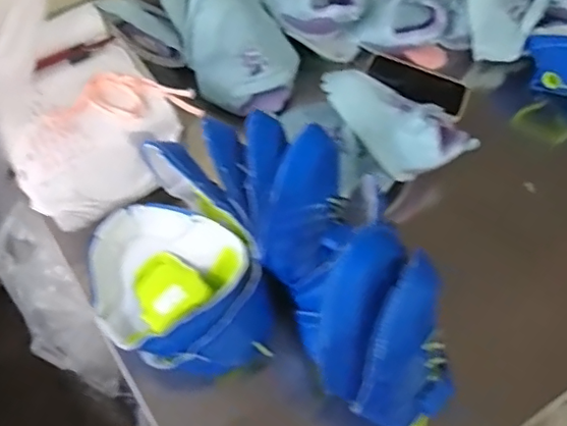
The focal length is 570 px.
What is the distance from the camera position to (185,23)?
2.719ft

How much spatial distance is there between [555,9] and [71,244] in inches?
34.51

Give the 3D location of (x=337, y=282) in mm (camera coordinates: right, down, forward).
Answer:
(52, 71, 573)

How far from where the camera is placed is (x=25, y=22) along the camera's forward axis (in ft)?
2.098

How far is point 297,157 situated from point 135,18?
0.347 meters

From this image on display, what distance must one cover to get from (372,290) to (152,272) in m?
0.265

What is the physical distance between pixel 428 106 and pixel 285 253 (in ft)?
1.041

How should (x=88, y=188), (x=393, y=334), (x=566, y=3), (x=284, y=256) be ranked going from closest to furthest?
1. (x=393, y=334)
2. (x=284, y=256)
3. (x=88, y=188)
4. (x=566, y=3)

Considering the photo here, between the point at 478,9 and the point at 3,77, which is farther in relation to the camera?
the point at 478,9

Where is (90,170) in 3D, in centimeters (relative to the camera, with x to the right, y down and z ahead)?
(-24.2, -5.2, 69.2)

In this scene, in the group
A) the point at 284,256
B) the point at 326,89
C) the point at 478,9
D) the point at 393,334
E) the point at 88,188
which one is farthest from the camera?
the point at 478,9

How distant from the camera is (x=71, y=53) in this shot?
775 millimetres

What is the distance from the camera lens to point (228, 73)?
84.2 centimetres

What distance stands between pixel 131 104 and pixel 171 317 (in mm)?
286

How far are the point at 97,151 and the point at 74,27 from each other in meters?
0.213

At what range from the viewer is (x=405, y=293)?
566 mm

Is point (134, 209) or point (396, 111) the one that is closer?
point (134, 209)

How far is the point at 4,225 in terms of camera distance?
40.21 inches

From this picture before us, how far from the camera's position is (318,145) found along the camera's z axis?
68.3 centimetres

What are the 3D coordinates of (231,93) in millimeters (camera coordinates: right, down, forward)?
(-80, -174, 851)

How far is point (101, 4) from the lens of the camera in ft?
2.590

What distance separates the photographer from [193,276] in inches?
25.17

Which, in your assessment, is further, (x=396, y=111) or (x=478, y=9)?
(x=478, y=9)
